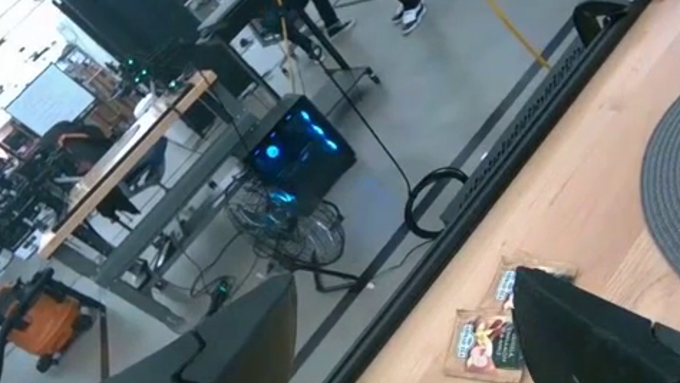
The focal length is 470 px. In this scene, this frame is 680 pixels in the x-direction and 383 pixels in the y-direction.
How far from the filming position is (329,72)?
11.147 feet

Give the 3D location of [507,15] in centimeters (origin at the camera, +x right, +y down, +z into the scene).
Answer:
(98.2, -103.6, 270.0)

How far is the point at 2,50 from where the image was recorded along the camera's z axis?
2.68 meters

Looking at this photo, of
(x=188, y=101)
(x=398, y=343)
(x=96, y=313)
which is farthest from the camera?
(x=96, y=313)

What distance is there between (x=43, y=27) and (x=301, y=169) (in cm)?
169.4

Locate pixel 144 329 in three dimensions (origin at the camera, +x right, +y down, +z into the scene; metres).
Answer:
(-1.245, 0.878, 2.978)

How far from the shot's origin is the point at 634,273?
37.0cm

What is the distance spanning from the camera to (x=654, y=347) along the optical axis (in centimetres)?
6.3

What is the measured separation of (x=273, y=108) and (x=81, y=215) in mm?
1111

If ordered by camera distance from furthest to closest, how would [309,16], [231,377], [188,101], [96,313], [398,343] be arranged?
[96,313]
[309,16]
[188,101]
[398,343]
[231,377]

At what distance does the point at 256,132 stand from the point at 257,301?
8.198 ft

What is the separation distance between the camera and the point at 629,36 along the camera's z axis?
56.3 centimetres

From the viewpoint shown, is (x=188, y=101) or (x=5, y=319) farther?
(x=5, y=319)

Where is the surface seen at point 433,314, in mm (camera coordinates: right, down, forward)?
(98, 128, 476)

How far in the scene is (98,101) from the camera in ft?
9.43

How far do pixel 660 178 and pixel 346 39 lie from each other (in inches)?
155.61

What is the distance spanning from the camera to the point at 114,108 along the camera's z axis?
113.17 inches

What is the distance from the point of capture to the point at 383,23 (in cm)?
389.6

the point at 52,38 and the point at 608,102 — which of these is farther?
the point at 52,38

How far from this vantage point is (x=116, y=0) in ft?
8.30

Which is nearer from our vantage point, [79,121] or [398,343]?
[398,343]

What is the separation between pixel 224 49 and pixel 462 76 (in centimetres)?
136.9

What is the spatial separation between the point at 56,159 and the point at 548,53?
280.0cm
